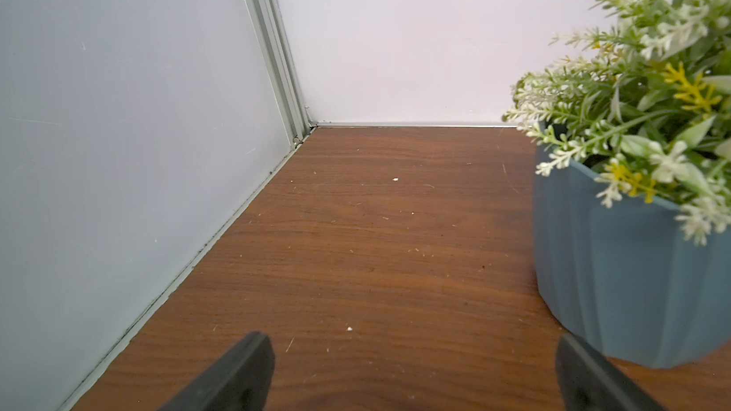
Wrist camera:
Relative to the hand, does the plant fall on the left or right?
right
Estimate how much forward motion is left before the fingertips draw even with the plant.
48 mm
